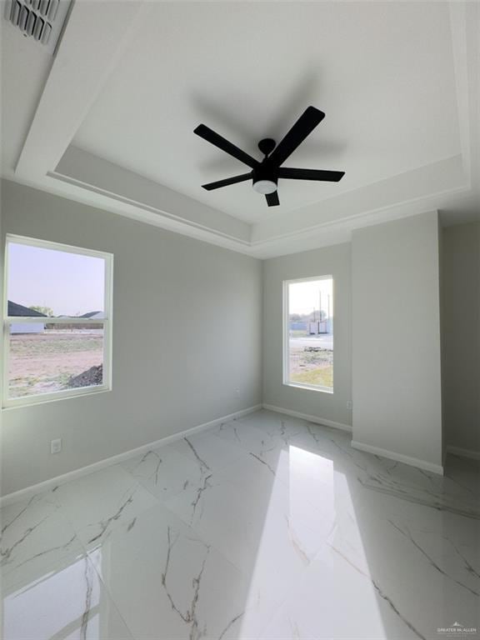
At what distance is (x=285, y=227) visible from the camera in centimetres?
354

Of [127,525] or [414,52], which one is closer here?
[414,52]

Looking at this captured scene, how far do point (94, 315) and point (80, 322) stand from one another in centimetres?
15

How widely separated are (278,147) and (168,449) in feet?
10.2

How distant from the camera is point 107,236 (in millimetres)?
2787

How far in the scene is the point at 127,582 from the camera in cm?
154

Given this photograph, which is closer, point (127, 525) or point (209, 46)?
point (209, 46)

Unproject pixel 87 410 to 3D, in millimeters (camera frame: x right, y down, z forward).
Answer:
(-1470, 869, 2633)

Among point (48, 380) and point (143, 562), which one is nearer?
point (143, 562)

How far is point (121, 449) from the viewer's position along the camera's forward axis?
2.85 meters

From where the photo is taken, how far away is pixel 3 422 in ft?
7.17

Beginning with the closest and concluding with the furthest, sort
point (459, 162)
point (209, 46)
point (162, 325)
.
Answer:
point (209, 46), point (459, 162), point (162, 325)

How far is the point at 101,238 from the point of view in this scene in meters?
2.75

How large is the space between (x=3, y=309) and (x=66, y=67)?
1.83 metres

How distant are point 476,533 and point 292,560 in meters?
1.31

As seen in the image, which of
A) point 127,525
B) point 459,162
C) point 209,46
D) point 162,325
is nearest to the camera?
point 209,46

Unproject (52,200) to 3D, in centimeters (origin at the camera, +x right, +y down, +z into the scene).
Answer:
(-167, -106, 244)

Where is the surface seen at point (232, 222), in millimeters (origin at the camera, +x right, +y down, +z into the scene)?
(-106, -1307, 3656)

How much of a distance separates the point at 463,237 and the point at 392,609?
3420mm

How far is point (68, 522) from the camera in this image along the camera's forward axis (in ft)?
6.51

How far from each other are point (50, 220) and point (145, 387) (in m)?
1.86

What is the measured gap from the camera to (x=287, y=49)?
1450mm

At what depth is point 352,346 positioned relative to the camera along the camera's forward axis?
3211 mm
